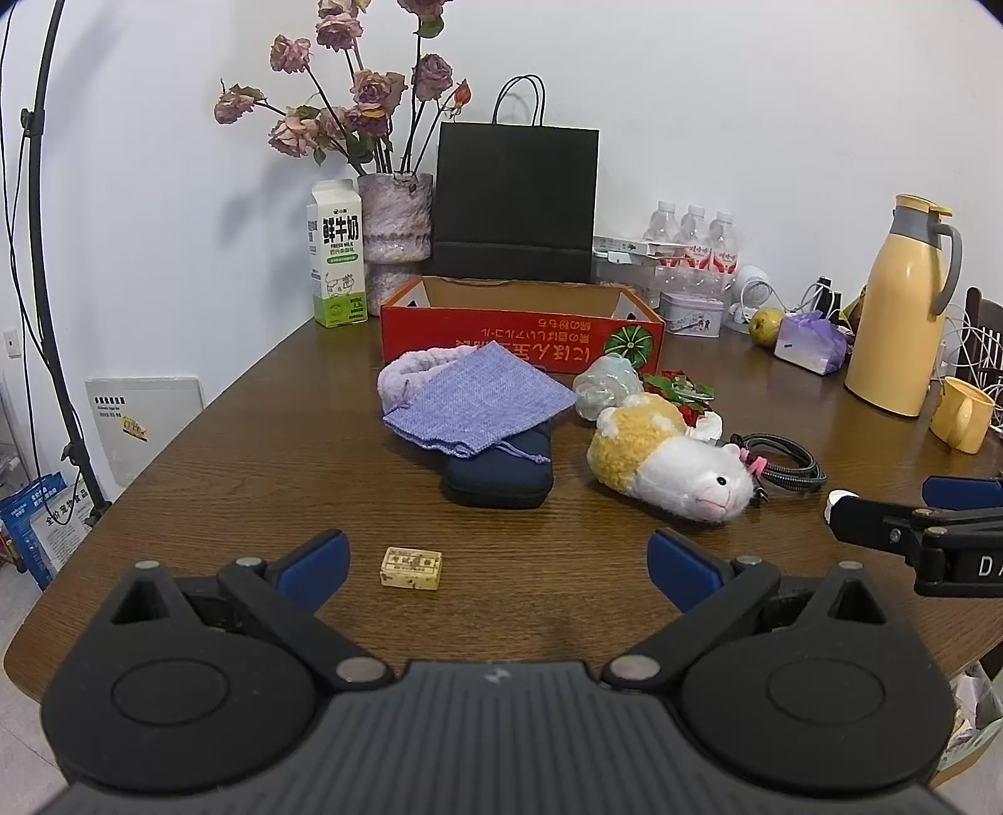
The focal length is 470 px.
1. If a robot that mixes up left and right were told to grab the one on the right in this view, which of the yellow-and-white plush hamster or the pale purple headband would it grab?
The pale purple headband
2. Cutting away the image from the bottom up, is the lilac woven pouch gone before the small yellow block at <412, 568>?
No
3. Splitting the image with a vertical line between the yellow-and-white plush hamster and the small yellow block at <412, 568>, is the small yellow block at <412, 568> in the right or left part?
Left
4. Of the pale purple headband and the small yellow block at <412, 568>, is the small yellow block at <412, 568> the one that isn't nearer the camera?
No
